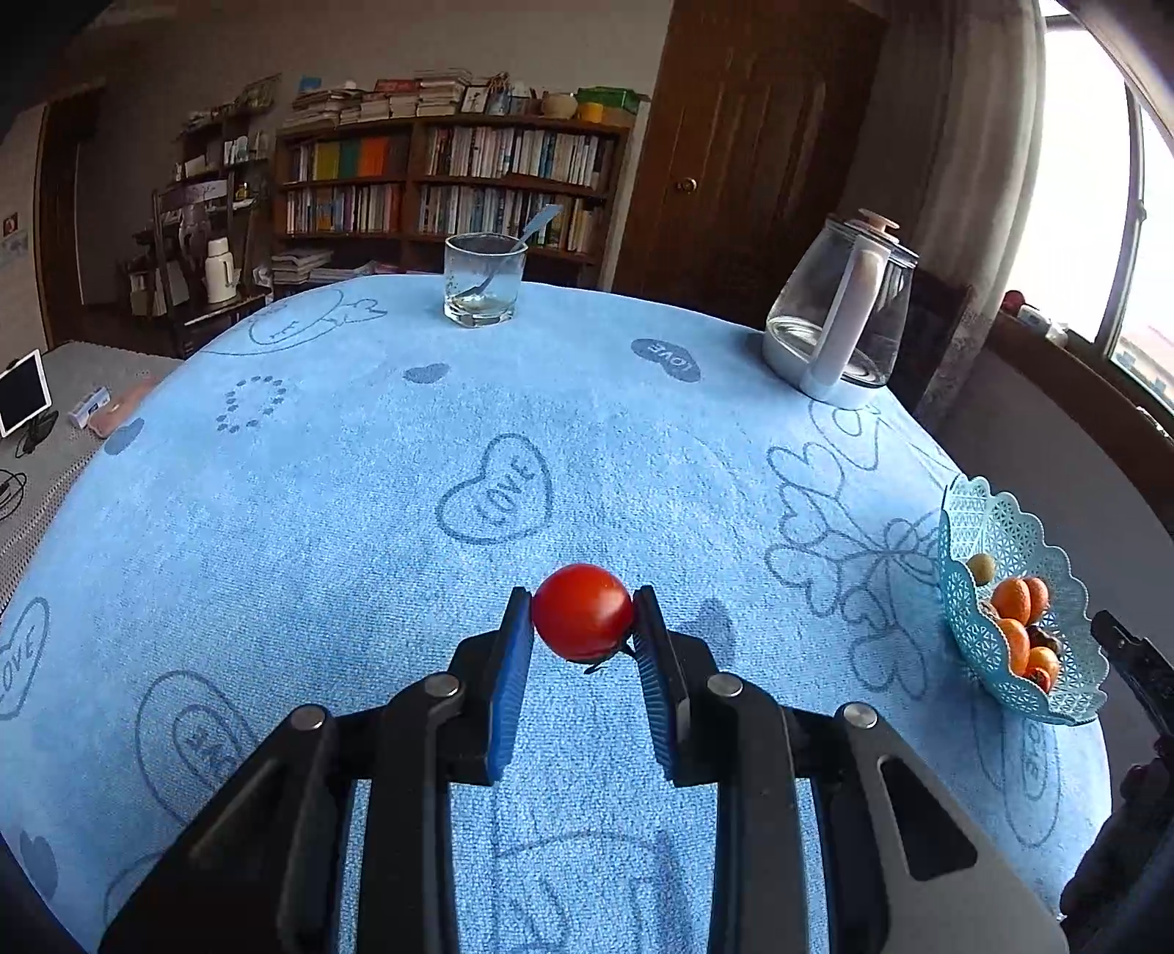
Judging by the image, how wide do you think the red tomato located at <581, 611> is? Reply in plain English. Approximately 2.6 centimetres.
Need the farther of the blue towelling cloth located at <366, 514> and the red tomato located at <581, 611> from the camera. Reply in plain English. It's the blue towelling cloth.
